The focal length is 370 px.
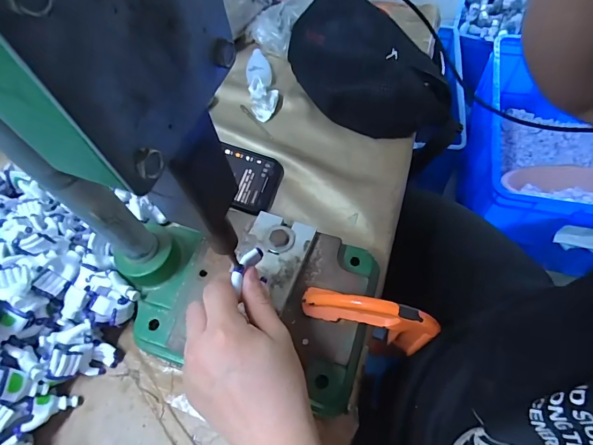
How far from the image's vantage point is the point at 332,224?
0.428 meters

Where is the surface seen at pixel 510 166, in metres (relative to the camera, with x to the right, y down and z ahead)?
(0.718, -0.190, 1.259)

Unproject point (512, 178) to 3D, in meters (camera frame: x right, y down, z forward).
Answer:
(0.662, -0.133, 1.147)

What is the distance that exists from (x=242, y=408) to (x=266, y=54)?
1.629 feet

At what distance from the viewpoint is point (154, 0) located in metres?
0.107

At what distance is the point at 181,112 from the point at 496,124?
140.0 cm

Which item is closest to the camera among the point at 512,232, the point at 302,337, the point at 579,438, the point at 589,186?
the point at 579,438

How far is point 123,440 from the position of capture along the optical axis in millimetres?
339

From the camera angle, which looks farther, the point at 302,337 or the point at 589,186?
the point at 589,186

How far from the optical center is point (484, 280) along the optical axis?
1.639ft

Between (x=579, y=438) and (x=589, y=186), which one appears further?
(x=589, y=186)

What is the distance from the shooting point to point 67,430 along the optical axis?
0.348 meters

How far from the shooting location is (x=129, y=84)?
0.107m

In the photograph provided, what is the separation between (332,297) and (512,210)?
30.76 inches

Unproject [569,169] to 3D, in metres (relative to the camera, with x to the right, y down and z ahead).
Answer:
(0.832, -0.162, 1.141)

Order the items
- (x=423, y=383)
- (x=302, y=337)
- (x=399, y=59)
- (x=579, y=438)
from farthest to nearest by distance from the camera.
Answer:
1. (x=399, y=59)
2. (x=423, y=383)
3. (x=302, y=337)
4. (x=579, y=438)

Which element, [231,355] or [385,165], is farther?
[385,165]

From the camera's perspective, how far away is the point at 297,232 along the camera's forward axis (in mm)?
372

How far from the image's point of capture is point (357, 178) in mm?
450

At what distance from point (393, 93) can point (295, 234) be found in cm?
21.7

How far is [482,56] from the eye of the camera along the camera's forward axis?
1353 mm

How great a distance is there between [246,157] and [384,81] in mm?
188

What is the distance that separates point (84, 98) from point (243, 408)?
0.684 feet
